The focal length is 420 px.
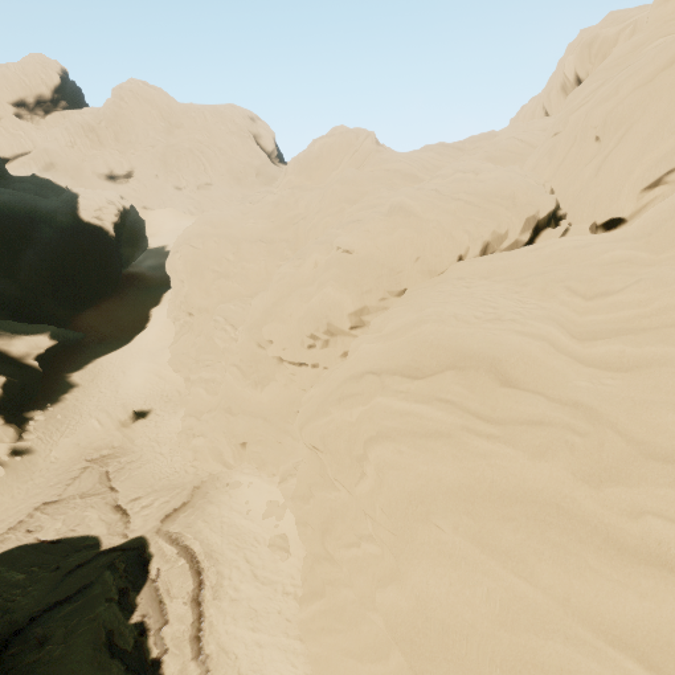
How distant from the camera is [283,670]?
12536 mm

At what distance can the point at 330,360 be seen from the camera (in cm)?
1789

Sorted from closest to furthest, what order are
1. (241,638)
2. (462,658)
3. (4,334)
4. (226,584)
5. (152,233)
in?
(462,658) < (241,638) < (226,584) < (4,334) < (152,233)

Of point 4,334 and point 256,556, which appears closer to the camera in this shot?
point 256,556

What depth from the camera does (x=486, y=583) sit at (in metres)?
7.77

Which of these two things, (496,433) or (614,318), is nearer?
(496,433)

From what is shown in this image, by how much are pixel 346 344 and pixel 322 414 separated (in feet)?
18.3

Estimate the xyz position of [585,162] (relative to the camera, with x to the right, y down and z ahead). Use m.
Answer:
(10.04, -7.09, 17.82)

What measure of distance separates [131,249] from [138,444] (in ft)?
109

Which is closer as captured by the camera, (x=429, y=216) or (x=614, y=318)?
(x=614, y=318)

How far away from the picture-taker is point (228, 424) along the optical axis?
22.4 meters

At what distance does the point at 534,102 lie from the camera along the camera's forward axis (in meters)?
36.5

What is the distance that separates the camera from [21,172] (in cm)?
7571

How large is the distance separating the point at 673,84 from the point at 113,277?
47.3 metres

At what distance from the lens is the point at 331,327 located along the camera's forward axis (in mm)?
16933

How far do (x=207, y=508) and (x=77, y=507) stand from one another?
652cm

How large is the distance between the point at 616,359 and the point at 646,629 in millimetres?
4954

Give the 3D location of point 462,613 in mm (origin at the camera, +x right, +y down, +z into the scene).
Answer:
(2385, 5304, 8000)

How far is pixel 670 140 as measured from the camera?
14780mm

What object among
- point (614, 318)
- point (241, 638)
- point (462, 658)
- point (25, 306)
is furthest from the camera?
point (25, 306)

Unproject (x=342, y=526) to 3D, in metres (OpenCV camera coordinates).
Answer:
(0.12, 5.65, 12.45)

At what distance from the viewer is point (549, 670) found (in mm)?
6899

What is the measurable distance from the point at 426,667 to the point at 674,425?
6.65 metres
